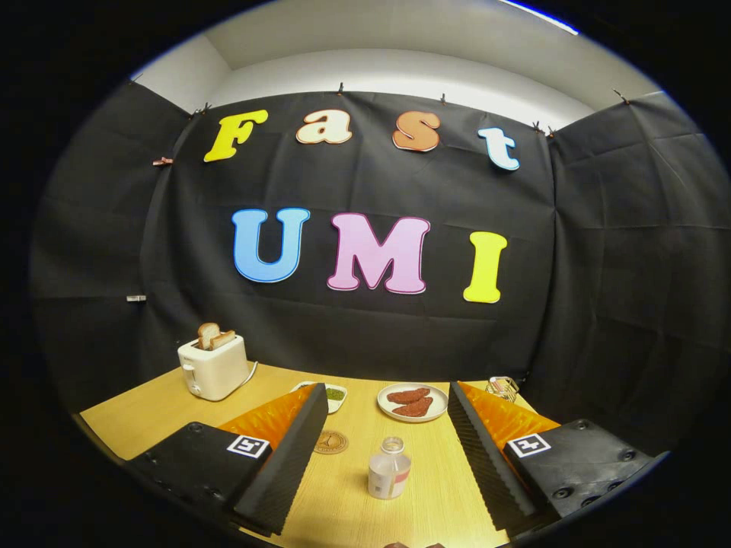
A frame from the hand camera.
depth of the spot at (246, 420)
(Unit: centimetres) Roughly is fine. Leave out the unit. 9
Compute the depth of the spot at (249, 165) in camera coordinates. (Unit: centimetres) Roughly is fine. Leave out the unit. 87
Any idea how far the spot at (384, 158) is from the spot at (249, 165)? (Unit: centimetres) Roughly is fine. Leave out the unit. 56
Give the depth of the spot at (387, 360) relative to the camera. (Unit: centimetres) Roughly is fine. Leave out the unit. 86
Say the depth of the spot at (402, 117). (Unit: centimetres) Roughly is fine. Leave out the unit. 86
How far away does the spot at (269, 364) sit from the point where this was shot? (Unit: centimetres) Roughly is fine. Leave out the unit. 87
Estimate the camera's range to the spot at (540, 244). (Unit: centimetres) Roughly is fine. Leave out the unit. 85
